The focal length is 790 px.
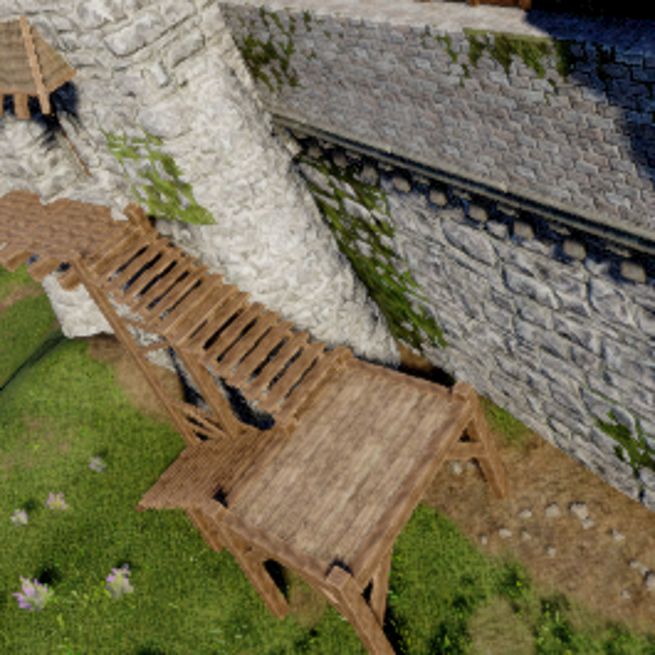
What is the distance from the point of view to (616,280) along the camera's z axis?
37.6 ft

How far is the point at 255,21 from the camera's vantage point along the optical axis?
1401 cm

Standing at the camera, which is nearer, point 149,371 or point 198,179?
point 198,179

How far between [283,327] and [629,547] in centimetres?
760

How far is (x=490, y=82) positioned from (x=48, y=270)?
12.1m

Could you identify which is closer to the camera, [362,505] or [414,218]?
[362,505]

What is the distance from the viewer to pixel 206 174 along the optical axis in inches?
620

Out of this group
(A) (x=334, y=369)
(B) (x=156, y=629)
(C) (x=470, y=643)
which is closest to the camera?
(C) (x=470, y=643)

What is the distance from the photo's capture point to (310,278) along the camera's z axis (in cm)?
1709

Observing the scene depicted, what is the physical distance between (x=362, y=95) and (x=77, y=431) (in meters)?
13.9

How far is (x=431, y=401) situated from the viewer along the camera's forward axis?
1522 cm

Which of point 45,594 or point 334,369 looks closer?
point 334,369

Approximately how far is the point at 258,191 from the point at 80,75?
4.26 metres

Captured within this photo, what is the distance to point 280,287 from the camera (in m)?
17.0

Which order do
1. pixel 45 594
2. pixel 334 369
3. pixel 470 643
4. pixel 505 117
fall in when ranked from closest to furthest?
pixel 505 117, pixel 470 643, pixel 334 369, pixel 45 594

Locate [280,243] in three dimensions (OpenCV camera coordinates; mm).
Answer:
(-972, -1866, 16570)

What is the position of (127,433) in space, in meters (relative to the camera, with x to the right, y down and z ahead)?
(-5.35, 2.58, 22.50)

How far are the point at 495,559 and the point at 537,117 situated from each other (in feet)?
30.7

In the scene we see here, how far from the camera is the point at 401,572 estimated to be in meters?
16.6

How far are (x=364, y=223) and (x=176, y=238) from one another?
14.1 feet

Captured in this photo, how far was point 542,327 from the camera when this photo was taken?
1412 cm

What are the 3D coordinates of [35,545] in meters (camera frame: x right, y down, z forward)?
(-6.97, 4.91, 20.74)

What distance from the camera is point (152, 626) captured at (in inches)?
718
